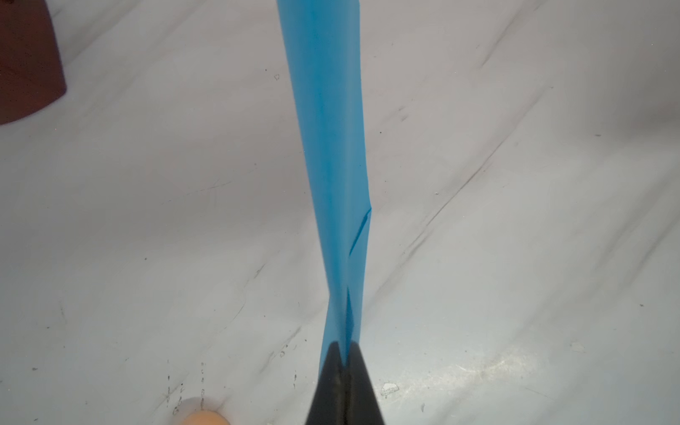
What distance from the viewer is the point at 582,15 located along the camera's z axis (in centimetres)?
21.0

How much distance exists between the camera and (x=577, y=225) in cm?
20.6

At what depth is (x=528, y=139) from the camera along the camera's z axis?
0.690 feet

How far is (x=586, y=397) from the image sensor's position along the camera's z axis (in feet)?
0.66

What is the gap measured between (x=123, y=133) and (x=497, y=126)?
307 mm

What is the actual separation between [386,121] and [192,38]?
0.18 metres

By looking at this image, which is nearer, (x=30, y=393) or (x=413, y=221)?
(x=413, y=221)

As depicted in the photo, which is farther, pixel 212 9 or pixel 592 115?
pixel 212 9

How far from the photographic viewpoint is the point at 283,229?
0.23 m

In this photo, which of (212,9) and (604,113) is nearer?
(604,113)

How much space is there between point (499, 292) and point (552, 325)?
4.2cm

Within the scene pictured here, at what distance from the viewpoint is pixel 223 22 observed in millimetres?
235

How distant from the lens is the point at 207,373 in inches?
8.92

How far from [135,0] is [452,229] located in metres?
0.33

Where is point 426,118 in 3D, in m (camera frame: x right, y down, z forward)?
(0.068, -0.070, 0.218)

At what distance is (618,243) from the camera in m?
0.20

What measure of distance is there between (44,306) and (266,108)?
240mm

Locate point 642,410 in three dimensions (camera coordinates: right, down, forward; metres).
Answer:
(0.210, 0.128, 0.199)

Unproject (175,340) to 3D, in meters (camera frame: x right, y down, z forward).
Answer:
(-0.130, 0.094, 0.230)

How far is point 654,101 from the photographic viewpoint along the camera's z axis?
20.3 cm

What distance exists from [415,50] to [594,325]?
232mm
